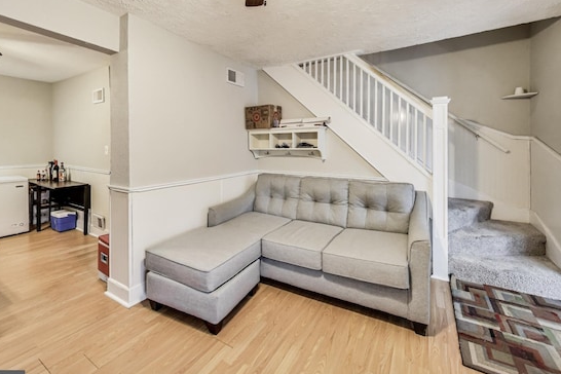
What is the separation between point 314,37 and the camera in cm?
246

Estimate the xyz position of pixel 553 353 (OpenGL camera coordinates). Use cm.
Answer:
(166, -101, -163)

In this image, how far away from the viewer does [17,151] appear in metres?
4.17

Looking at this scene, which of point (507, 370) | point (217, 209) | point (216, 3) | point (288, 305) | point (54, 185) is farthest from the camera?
point (54, 185)

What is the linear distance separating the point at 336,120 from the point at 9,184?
4.58 metres

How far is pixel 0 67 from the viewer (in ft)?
11.5

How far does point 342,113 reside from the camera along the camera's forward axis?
9.59 ft

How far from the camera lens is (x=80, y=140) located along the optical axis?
397 cm

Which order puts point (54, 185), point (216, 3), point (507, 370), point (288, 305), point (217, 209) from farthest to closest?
point (54, 185), point (217, 209), point (288, 305), point (216, 3), point (507, 370)

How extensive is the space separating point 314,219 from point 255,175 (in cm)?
119

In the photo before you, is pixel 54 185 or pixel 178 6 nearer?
pixel 178 6

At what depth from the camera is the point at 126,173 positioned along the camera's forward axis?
2.15 metres

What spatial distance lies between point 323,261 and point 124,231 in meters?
1.64

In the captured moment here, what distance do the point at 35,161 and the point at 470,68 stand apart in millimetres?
6540

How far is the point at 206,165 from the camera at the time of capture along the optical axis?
2.84 metres

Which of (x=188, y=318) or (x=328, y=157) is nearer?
(x=188, y=318)

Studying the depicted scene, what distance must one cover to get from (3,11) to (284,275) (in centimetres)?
262

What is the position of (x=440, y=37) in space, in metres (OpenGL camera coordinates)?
(1.54, 1.44, -2.43)

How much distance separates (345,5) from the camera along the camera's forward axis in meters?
1.90

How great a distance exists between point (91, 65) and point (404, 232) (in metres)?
4.32

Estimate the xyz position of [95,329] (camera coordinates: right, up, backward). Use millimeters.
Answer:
(-1310, -1000, -1918)

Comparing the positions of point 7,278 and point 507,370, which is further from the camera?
point 7,278

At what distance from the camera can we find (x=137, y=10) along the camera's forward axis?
6.50ft
